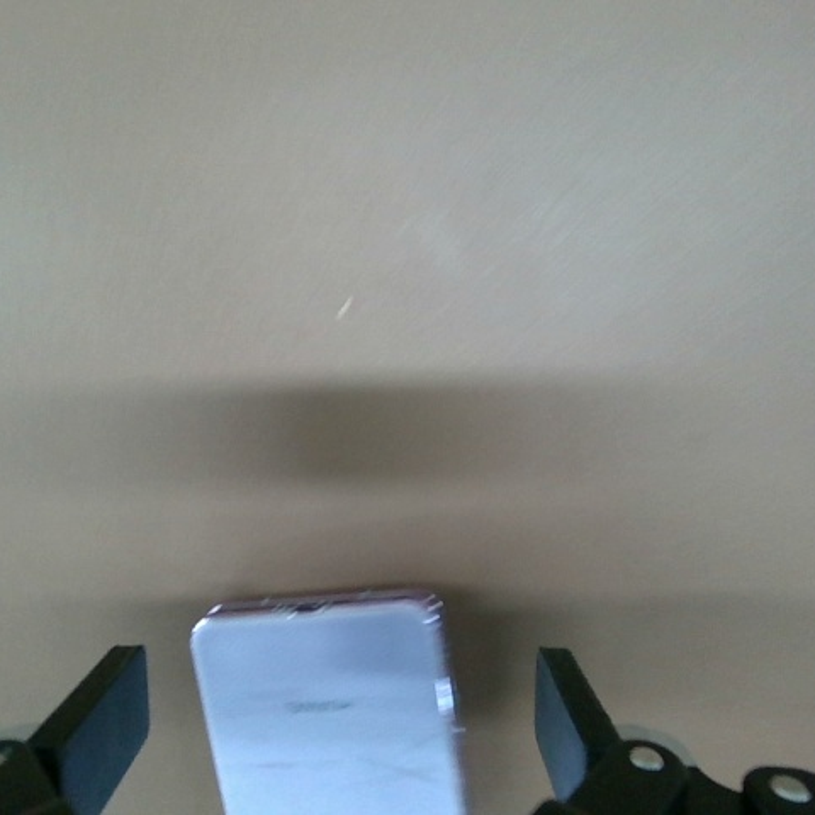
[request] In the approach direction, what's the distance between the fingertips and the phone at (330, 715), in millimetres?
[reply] Approximately 9 millimetres.
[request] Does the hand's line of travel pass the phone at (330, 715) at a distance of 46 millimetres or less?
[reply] Yes.
